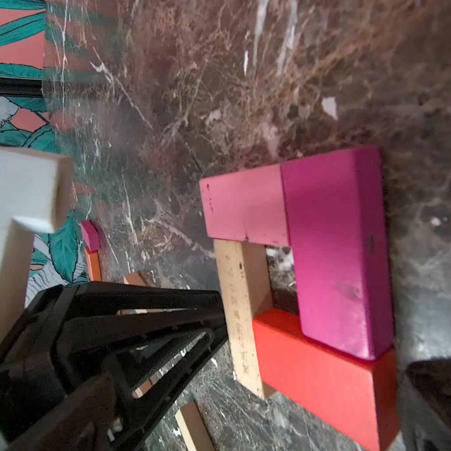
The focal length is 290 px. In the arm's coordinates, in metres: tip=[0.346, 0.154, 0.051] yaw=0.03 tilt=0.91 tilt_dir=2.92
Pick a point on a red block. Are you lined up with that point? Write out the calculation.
Red block: at (327, 383)
Going straight down, the gripper lands at: (305, 355)
Gap right in the picture ≈ 0.010 m
Gap up in the picture ≈ -0.004 m
Picture right, in the arm's axes = (cos(yaw), sin(yaw)) = (cos(0.03), sin(0.03)) = (1.000, 0.030)
Picture up, in the arm's axes = (-sin(yaw), cos(yaw)) = (-0.030, 1.000)
Move = gap right × picture right + gap up × picture up = 0.010 × (1.000, 0.030) + (-0.004) × (-0.030, 1.000) = (0.010, -0.004) m
New position = tip + move = (0.346, 0.154) + (0.010, -0.004) = (0.356, 0.150) m
Length of the move = √(0.010² + (-0.004)²) = 0.011 m
Lined up (within 0.02 m)? 0.011 < 0.02, so yes
